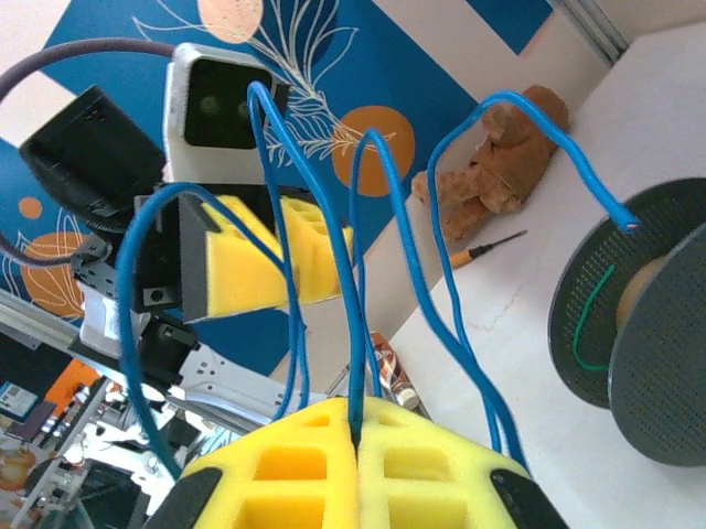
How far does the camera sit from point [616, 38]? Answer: 30.7 in
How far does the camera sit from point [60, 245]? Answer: 29.1 in
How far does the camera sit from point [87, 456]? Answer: 46.8 in
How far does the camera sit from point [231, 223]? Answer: 7.0 in
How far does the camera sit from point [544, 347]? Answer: 21.1 in
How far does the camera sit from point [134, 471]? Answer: 50.1 in
